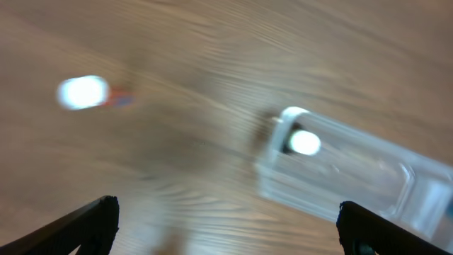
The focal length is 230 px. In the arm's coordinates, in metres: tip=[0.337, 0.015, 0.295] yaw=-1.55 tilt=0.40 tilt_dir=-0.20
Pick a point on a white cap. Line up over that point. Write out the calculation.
White cap: at (82, 93)
Where the gripper would land: (210, 135)
Error right in the picture ~ -0.142 m
Error up in the picture ~ 0.059 m
Picture right, in the arm's axes = (cos(yaw), sin(yaw)) = (cos(-1.55), sin(-1.55)) = (0.021, -1.000)
Picture up, in the arm's axes = (-sin(yaw), cos(yaw)) = (1.000, 0.021)
Move = error right * picture right + error up * picture up = -0.142 * (0.021, -1.000) + 0.059 * (1.000, 0.021) = (0.056, 0.143) m
Target = tip + move = (0.337, 0.015) + (0.056, 0.143) = (0.393, 0.158) m
Length of the move = sqrt(0.056**2 + 0.143**2) = 0.154 m
Lined up to begin with (within 0.02 m)? 0.154 >= 0.02, so no
